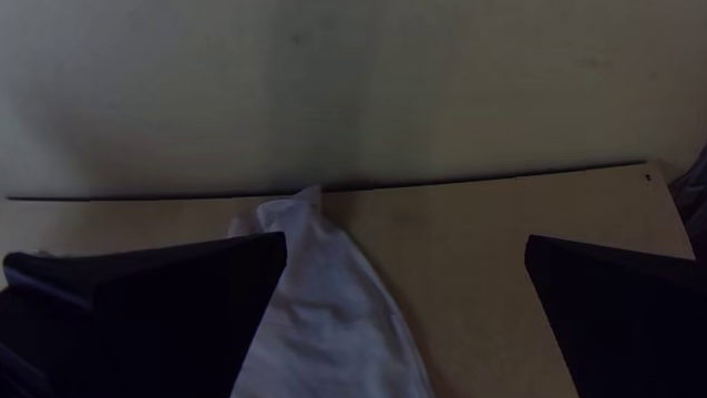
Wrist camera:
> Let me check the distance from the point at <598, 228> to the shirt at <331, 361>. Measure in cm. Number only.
29.2
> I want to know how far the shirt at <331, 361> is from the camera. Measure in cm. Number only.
32.2
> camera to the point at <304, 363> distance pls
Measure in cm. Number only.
32.6
